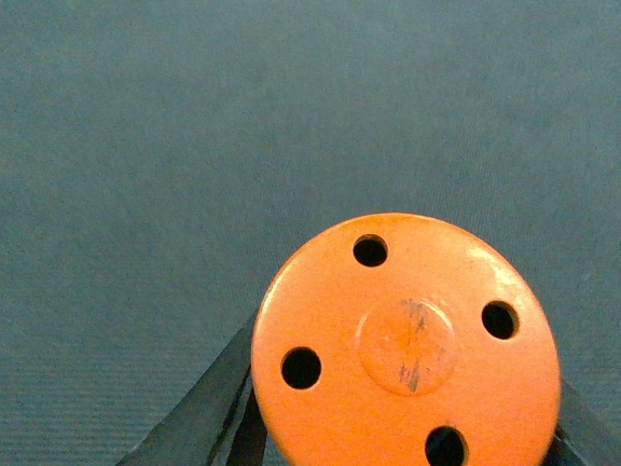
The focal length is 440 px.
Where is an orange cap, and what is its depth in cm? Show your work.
Pixel: (408, 343)
Edges: (253, 339), (552, 339)
Size in the image = 552 - 253 = 299 px
True size ≈ 4.7 cm
Depth = focal length * true size / size in the image = 440 * 4.7 / 299 = 6.9 cm
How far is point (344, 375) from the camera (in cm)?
6.6
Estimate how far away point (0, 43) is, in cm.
38.8
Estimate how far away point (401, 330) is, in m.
0.07
